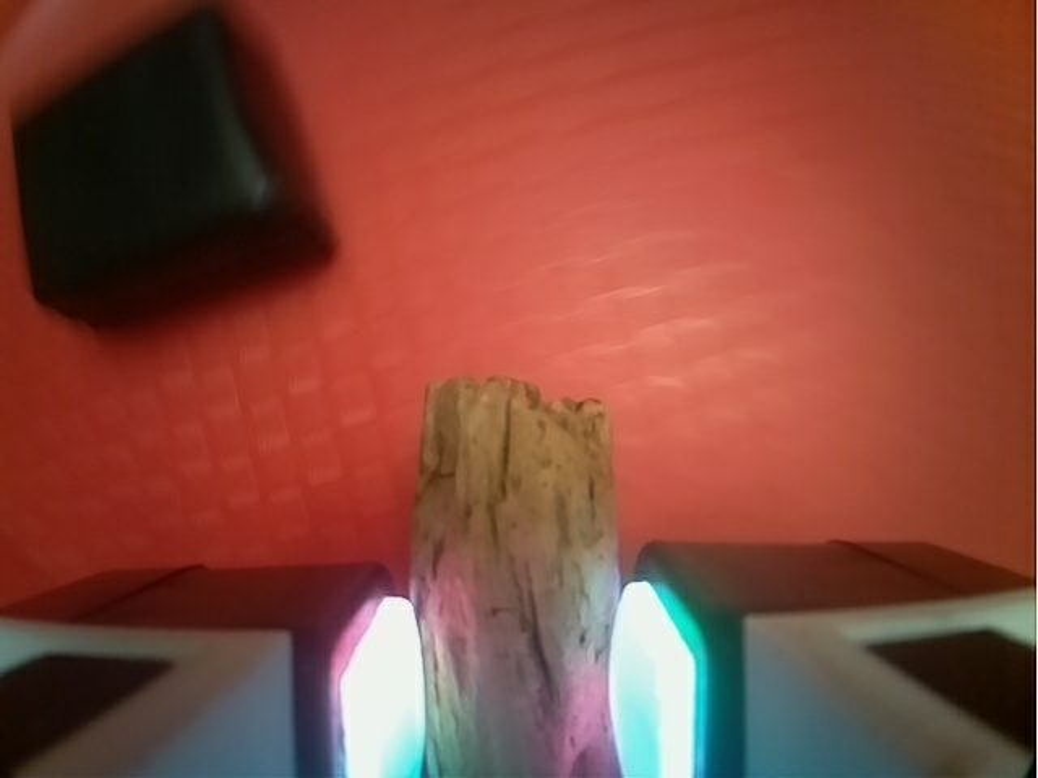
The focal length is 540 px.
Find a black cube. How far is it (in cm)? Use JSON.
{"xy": [164, 162], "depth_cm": 7.9}
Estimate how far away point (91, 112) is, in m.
0.081
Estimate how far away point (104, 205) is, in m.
0.080
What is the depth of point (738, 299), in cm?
8.9
